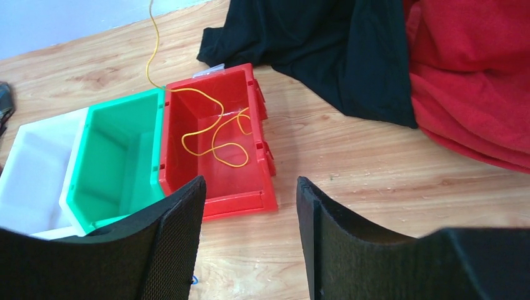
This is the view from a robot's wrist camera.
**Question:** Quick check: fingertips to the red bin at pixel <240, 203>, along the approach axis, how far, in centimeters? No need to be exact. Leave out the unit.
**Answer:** 7

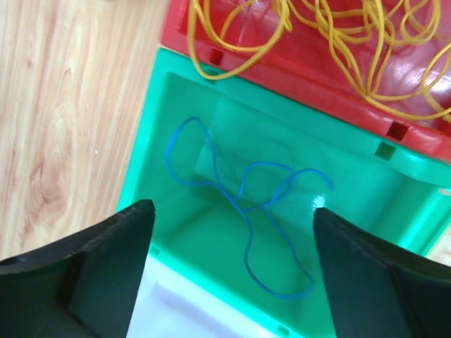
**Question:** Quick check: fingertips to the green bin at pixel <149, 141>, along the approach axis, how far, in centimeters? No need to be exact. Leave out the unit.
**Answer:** 4

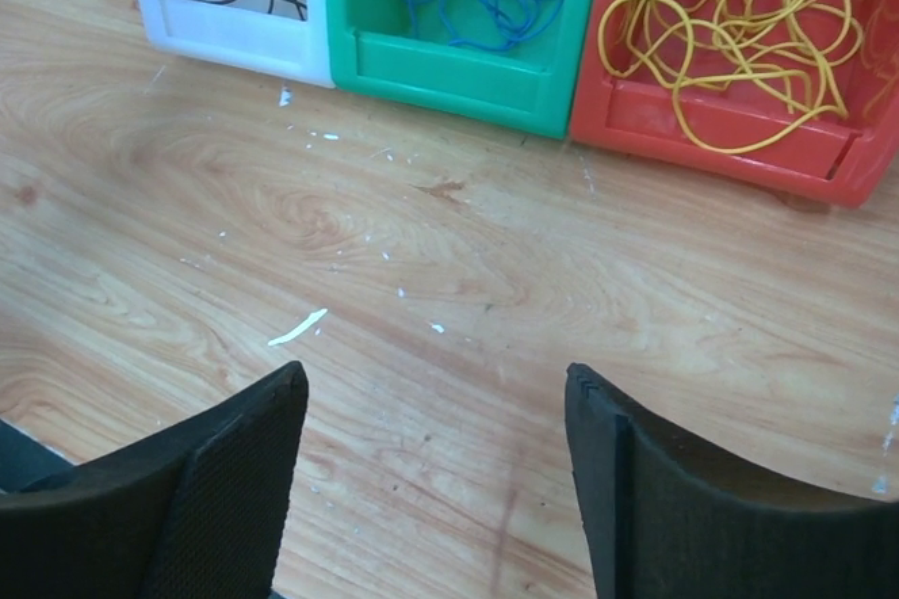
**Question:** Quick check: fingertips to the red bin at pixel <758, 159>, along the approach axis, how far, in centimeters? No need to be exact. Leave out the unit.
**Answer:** 11

